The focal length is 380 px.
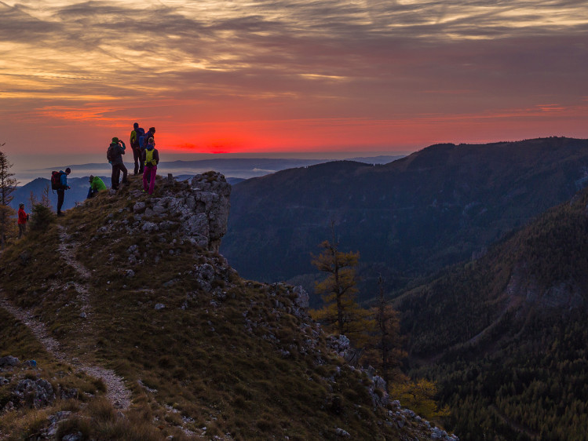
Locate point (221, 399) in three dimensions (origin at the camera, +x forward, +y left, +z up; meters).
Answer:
(17.41, 3.43, -8.42)

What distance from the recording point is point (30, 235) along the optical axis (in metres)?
33.1

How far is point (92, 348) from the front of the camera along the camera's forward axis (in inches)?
727

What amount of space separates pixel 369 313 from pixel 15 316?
32.2 m

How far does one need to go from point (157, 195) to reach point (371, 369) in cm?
2446

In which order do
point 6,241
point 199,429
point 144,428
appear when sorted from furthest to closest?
point 6,241
point 199,429
point 144,428

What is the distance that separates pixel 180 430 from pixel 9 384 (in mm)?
6396

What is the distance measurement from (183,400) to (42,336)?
31.9 feet

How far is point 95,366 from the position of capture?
55.1ft

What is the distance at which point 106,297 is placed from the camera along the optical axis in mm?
23367

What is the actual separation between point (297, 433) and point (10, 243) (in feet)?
128

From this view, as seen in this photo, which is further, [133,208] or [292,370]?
[133,208]

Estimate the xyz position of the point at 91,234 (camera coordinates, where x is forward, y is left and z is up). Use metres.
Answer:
(31.12, 17.52, -1.17)

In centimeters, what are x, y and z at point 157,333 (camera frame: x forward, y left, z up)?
(2087, 783, -642)

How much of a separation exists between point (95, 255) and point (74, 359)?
12677 millimetres

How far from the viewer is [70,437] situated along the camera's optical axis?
940cm

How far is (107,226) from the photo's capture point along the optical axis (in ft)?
103

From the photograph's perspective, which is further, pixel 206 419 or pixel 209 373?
pixel 209 373

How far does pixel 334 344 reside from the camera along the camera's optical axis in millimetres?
30174

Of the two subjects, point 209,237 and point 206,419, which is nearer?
point 206,419

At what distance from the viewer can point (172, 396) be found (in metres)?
16.2

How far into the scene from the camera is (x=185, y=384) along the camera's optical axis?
58.3 ft

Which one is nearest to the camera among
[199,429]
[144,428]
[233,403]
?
[144,428]
